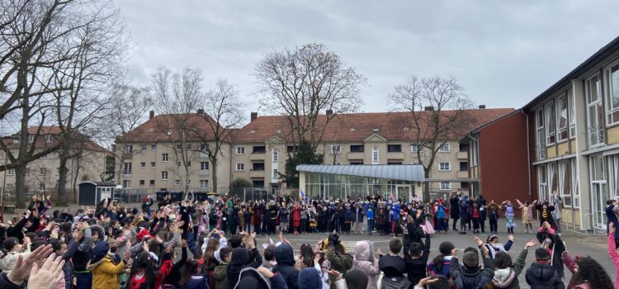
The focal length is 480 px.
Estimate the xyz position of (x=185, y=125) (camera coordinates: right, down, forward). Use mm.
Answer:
(-14075, -2104, 54594)

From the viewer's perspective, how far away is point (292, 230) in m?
23.7

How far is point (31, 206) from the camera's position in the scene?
44.1 ft

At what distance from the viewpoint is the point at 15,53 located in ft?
65.3

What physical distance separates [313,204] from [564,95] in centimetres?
1485

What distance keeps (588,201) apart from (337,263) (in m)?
20.7

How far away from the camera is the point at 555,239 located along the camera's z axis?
6875 mm

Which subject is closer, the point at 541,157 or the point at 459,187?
the point at 541,157

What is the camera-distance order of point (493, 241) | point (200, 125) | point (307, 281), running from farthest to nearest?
1. point (200, 125)
2. point (493, 241)
3. point (307, 281)

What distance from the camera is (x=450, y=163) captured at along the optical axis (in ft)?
201

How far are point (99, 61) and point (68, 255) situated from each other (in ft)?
58.9

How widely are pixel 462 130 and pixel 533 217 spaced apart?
27.6 m

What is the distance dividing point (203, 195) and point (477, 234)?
25.3 metres

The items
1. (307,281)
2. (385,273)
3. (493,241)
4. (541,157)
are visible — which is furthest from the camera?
(541,157)

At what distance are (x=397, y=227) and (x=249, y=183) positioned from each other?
4293 centimetres

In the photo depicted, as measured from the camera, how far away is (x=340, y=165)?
1384 inches

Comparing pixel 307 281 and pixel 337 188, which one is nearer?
pixel 307 281

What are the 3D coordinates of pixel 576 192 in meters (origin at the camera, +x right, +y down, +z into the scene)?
(13.69, 2.48, 24.70)

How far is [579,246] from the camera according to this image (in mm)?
17547

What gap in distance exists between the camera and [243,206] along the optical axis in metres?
23.0

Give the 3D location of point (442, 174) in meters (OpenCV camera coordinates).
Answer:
(16.98, 3.84, 61.38)

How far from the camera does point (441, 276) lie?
225 inches

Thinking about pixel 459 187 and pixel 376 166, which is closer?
pixel 376 166
